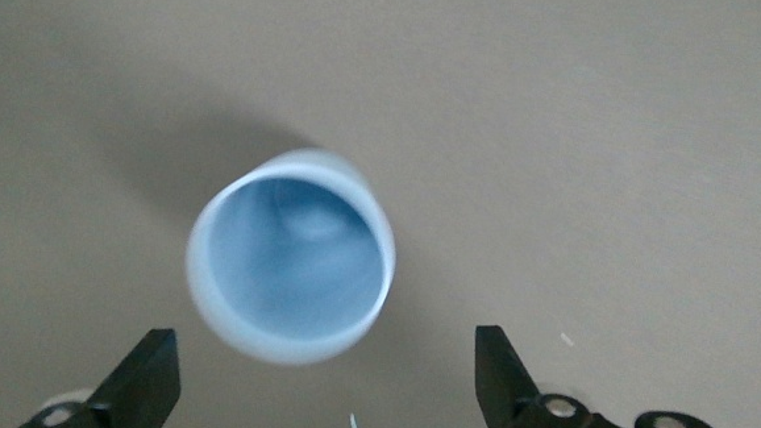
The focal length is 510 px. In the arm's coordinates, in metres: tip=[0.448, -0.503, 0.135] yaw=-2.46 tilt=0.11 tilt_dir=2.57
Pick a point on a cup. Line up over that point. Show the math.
Cup: at (291, 250)
Spot straight below the gripper: (334, 232)
Gap right in the picture ≈ -0.024 m
Gap up in the picture ≈ -0.006 m
Picture right, in the arm's axes = (cos(yaw), sin(yaw)) = (cos(-2.46), sin(-2.46)) = (-0.777, -0.630)
Picture up, in the arm's axes = (-sin(yaw), cos(yaw)) = (0.630, -0.777)
Move = gap right * picture right + gap up * picture up = -0.024 * (-0.777, -0.630) + (-0.006) * (0.630, -0.777) = (0.015, 0.020) m
Target = tip + move = (0.448, -0.503) + (0.015, 0.020) = (0.463, -0.483) m
Length of the move = sqrt(0.015^2 + 0.020^2) = 0.025 m
Lined up already (within 0.02 m)? 0.025 >= 0.02, so no
